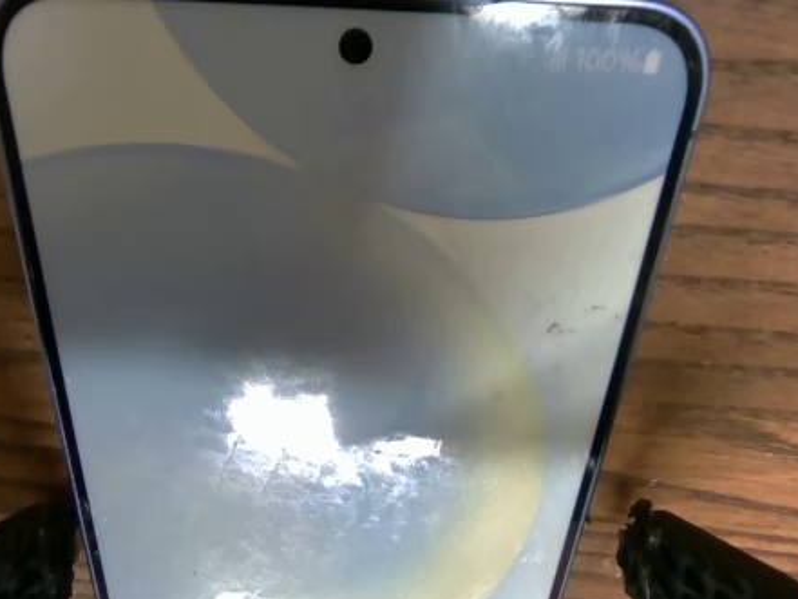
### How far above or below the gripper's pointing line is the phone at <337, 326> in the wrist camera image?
Up by 40mm

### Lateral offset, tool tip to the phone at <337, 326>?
Left by 1mm

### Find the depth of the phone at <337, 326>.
Roughly 74mm

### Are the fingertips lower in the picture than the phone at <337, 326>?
Yes

